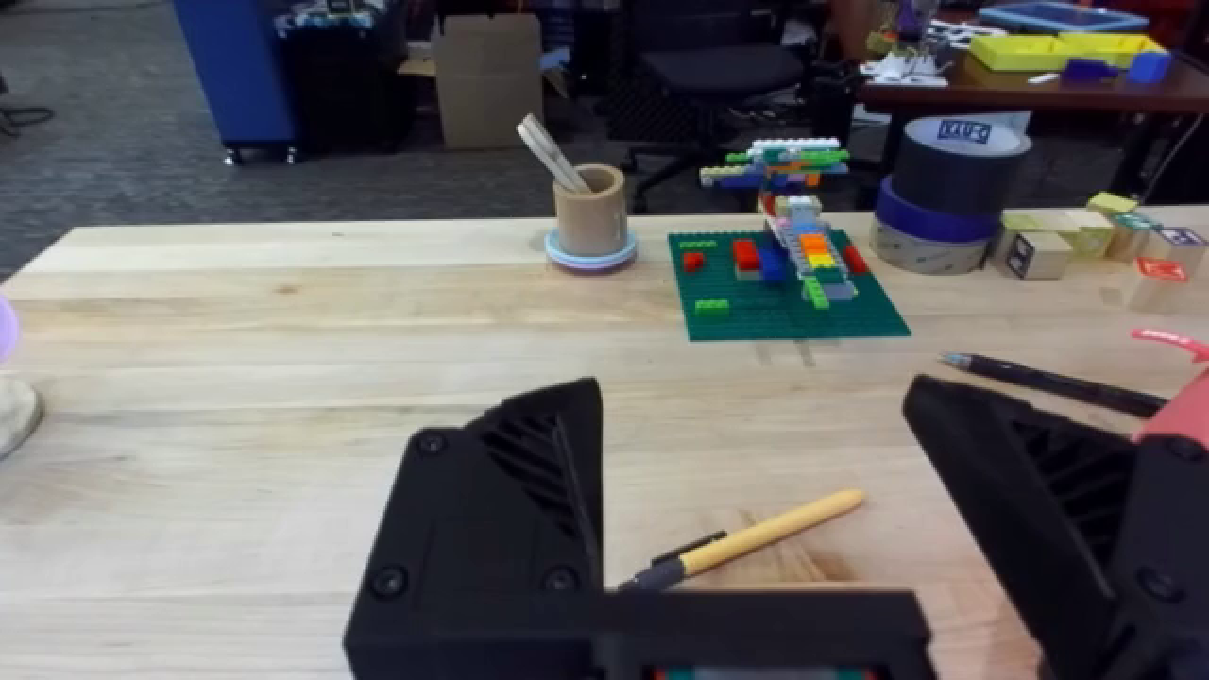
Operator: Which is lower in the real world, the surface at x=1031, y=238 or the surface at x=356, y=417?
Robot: The surface at x=356, y=417.
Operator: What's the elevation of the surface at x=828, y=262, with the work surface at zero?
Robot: 59 mm.
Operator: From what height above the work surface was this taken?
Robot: 295 mm.
